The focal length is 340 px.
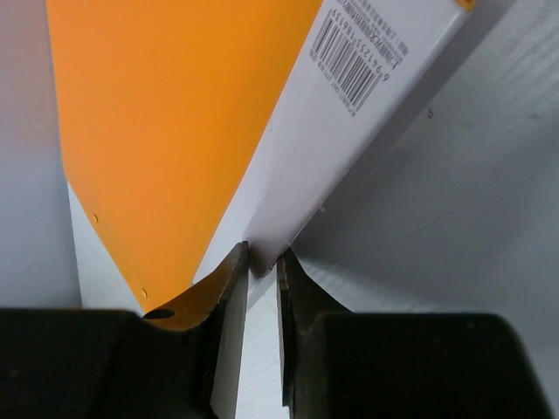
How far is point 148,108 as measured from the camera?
18.3 centimetres

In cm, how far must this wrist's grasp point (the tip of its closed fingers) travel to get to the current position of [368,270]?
4.8

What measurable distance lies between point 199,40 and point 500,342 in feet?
0.46

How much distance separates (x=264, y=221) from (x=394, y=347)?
110mm

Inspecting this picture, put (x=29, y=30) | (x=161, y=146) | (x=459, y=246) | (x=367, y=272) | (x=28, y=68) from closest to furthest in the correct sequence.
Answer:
(x=459, y=246), (x=367, y=272), (x=161, y=146), (x=29, y=30), (x=28, y=68)

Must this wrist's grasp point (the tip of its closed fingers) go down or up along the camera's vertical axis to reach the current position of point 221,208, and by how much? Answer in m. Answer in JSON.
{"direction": "up", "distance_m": 0.020}

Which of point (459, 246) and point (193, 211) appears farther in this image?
point (193, 211)

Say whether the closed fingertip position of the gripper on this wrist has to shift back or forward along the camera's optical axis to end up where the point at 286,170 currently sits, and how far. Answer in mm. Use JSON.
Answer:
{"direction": "back", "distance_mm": 27}

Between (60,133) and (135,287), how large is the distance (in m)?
0.16

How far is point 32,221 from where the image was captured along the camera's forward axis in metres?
0.41

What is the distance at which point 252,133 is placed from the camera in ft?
0.43

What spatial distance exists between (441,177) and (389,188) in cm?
1.5

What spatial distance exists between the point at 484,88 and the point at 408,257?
5.2 cm

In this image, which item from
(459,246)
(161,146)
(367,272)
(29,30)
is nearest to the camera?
(459,246)

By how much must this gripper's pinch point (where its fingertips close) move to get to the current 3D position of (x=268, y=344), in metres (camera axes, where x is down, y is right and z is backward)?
(0.057, 0.000, -0.044)

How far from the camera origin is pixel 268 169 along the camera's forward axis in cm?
13.0

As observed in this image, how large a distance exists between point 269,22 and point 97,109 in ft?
0.58

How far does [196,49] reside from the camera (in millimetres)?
136

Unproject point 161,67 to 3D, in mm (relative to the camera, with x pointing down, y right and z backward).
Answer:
(-69, -56, -159)

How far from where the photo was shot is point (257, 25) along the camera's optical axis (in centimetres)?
11.1

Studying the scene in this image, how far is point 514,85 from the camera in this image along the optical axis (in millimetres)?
71

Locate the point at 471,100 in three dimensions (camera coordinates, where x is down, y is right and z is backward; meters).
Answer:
(-0.026, 0.044, -0.077)

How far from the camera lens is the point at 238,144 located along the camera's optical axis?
0.462 ft

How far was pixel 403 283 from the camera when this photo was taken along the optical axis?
0.11m

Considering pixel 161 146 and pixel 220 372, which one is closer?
pixel 220 372

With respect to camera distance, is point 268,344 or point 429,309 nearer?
point 429,309

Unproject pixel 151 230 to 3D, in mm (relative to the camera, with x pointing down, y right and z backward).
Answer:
(12, -92, -245)
